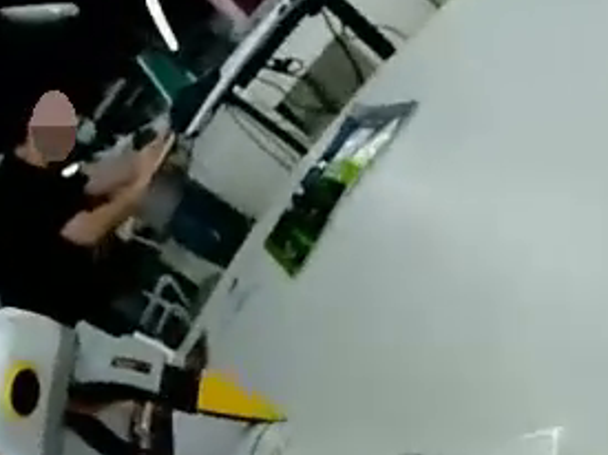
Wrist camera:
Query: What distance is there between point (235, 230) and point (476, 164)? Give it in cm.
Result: The distance separating point (235, 230) and point (476, 164) is roughly 210.7 cm.
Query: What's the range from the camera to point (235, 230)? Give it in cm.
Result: The camera is separated from point (235, 230) by 229.0 cm.
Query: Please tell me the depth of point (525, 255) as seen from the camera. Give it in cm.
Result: From the look of it, point (525, 255) is 16.3 cm from the camera.
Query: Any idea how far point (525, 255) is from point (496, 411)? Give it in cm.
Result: The Euclidean distance from point (525, 255) to point (496, 411) measures 6.3 cm.
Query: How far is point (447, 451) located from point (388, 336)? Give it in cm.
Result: In the real scene, point (447, 451) and point (388, 336) are separated by 7.1 cm, point to point.
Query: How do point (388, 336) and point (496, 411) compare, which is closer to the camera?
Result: Measured from the camera, the closer of point (388, 336) and point (496, 411) is point (496, 411).
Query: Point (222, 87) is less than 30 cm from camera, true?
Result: no
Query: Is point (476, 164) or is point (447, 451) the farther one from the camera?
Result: Comparing point (476, 164) with point (447, 451), the object at greater depth is point (476, 164).
